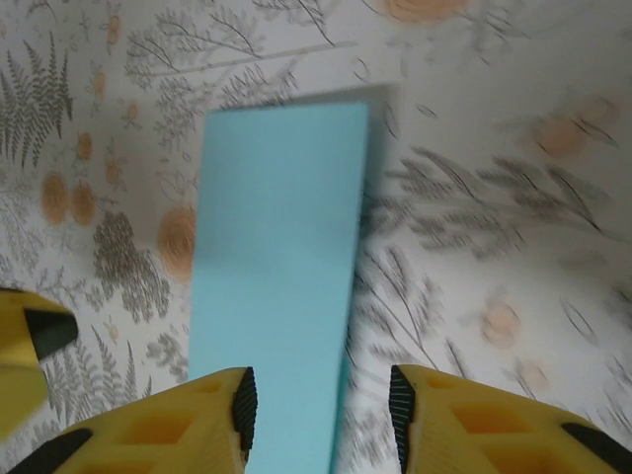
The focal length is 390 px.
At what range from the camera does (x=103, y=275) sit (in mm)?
255

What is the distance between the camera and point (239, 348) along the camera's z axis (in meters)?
0.191

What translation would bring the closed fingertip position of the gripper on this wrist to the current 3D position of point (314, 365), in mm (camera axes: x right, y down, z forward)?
(-3, 20, 73)

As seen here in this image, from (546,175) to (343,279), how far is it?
0.080 meters

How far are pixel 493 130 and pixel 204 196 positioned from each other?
0.139 metres

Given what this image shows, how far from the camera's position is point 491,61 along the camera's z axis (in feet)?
0.413

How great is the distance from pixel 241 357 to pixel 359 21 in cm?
15.9

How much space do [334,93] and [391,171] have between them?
41 mm

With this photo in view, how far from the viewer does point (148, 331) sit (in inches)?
9.09

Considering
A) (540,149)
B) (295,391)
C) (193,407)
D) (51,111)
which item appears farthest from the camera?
(51,111)

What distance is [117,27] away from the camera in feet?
0.770

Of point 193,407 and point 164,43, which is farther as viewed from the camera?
point 164,43

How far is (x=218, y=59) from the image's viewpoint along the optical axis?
0.191m

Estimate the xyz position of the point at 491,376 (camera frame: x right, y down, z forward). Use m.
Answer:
(0.059, 0.048, 0.130)

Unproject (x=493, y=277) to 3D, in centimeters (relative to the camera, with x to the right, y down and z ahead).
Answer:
(5.8, 1.4, 12.9)

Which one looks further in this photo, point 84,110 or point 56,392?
point 56,392

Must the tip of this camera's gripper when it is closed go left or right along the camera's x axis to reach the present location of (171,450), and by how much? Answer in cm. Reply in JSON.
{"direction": "left", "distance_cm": 2.4}

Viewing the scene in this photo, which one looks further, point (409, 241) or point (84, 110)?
point (84, 110)

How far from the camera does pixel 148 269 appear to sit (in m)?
0.228

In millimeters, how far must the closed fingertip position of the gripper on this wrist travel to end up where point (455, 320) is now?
64

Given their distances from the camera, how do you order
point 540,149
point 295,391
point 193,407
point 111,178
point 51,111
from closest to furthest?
1. point 193,407
2. point 540,149
3. point 295,391
4. point 111,178
5. point 51,111

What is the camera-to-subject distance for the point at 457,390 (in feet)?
0.246

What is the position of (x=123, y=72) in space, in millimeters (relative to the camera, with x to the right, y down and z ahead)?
(-119, -100, 233)

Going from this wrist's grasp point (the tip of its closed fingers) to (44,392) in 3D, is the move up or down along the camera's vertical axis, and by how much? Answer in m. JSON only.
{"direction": "down", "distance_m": 0.022}

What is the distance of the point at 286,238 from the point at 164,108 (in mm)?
111

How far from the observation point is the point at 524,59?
0.121 meters

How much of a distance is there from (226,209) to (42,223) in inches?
7.86
